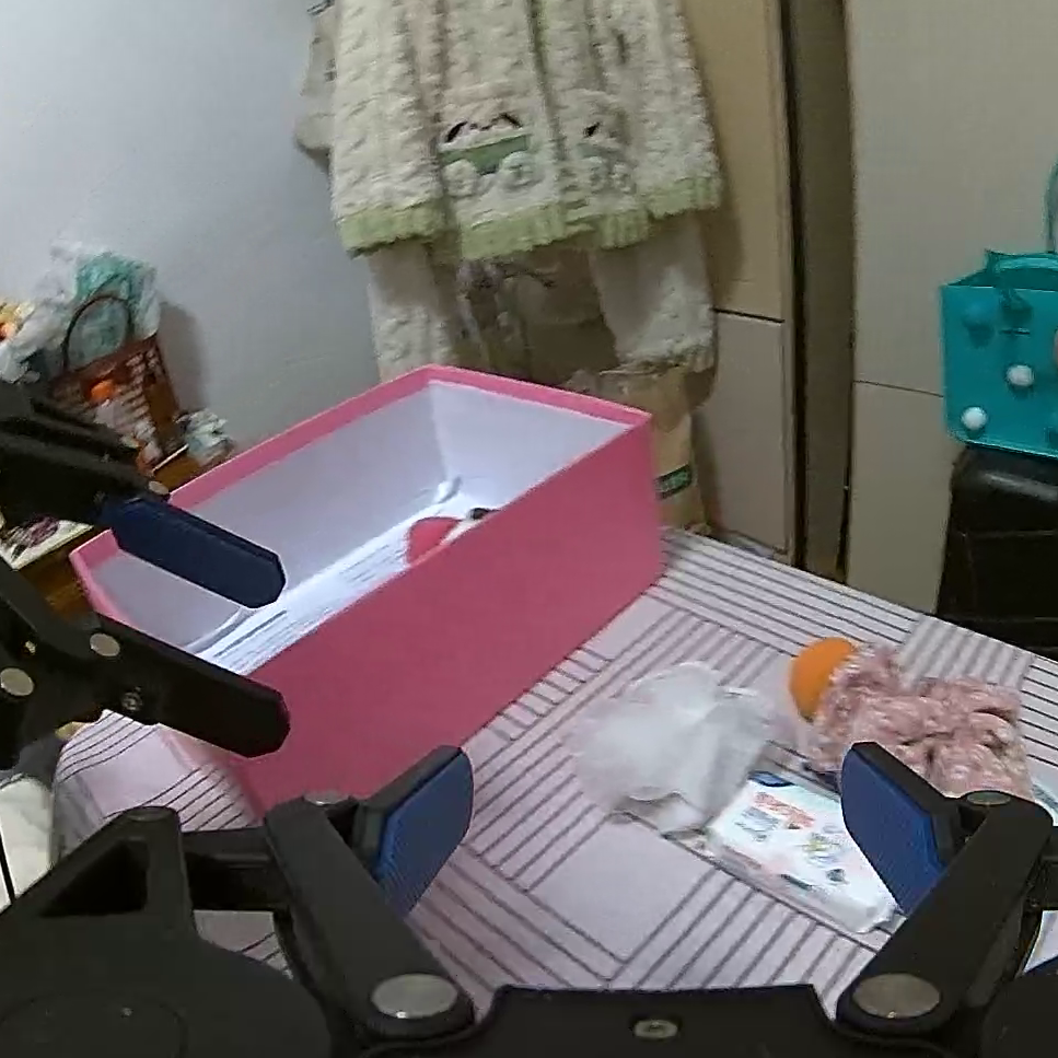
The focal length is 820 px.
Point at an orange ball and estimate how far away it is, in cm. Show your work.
Position in the image: (822, 669)
Opposite edges: (793, 702), (837, 637)
Span in pixels = sqrt((837 - 793)^2 + (702 - 637)^2) = 78 px
Physical span ≈ 3.9 cm
Distance from the camera = focal length * physical span / span in pixels = 820 * 3.9 / 78 = 41.0 cm
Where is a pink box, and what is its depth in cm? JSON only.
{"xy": [472, 608], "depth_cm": 37.9}
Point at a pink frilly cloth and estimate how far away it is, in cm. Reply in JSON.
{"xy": [931, 718], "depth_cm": 32.5}
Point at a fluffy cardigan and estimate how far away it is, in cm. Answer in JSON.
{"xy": [515, 61], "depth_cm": 89.3}
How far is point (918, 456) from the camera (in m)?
1.142
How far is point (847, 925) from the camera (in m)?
0.301
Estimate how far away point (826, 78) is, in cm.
95.9
